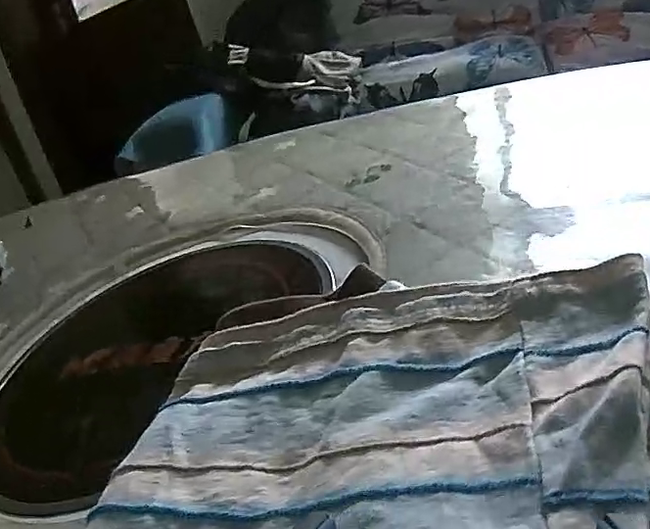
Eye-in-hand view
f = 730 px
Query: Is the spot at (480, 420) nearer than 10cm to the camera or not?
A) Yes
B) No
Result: B
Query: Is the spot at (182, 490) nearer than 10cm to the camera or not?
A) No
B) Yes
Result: A
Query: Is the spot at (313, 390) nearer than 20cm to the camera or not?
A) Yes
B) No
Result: B
